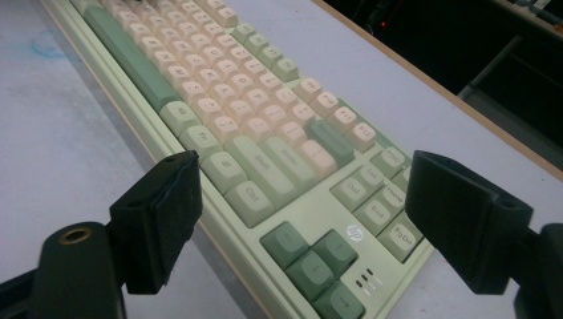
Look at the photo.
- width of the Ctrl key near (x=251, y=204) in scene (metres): 0.017
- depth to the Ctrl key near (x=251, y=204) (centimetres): 14.8
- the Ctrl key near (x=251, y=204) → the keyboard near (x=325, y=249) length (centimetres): 4.4
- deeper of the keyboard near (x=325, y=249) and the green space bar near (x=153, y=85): green space bar
